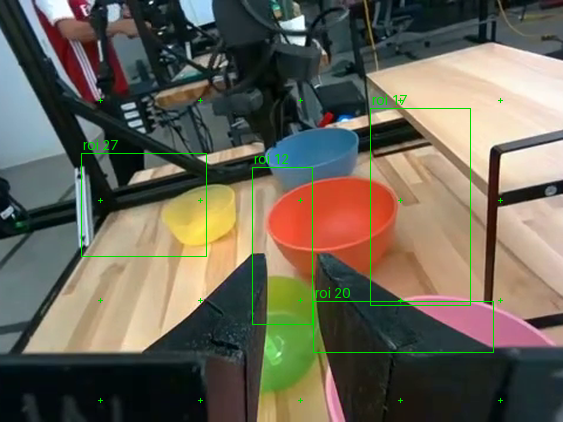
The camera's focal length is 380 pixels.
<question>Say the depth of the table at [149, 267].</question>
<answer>approx. 55.3 centimetres</answer>
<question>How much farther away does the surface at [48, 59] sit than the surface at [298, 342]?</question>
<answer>approx. 22.5 centimetres</answer>
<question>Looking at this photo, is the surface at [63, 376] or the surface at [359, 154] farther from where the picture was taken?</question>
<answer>the surface at [359, 154]</answer>
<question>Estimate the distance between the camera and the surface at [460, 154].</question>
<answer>approx. 32.9 centimetres</answer>
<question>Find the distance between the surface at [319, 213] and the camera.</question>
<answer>approx. 50.8 centimetres</answer>
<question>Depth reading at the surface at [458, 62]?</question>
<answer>approx. 54.6 centimetres</answer>
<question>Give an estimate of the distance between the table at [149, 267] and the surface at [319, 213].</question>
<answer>approx. 26.0 centimetres</answer>
